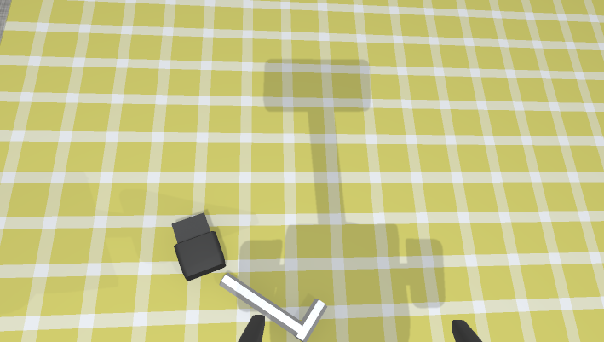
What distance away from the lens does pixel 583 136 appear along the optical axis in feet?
1.17

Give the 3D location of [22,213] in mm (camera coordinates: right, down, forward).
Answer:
(-171, 26, 302)

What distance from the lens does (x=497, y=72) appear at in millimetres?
373

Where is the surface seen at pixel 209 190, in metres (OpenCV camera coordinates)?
(-0.060, 0.013, 0.317)

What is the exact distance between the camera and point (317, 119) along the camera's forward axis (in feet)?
1.13

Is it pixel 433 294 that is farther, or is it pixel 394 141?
pixel 394 141

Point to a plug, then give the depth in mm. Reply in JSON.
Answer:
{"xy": [197, 247], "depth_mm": 289}

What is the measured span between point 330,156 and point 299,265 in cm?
7.9

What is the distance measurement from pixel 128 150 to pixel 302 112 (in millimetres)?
120

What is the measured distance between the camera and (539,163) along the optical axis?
1.128 ft

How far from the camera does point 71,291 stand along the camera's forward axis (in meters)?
0.29

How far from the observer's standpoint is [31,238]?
29.7cm

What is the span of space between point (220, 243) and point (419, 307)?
0.13 m

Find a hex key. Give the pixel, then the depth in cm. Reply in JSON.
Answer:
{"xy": [275, 310], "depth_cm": 28.3}

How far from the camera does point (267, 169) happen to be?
12.83 inches

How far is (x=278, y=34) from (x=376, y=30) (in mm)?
79

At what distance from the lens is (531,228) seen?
323 mm
